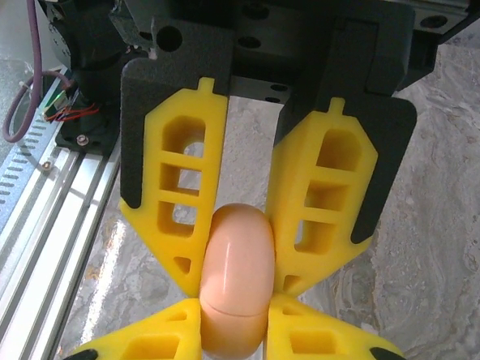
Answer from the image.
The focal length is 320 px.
Operator: What planar nudge makes the fingers point straight at the pink oval charging case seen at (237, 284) in inches?
Robot: Right: 0.0 inches, then up: 0.7 inches
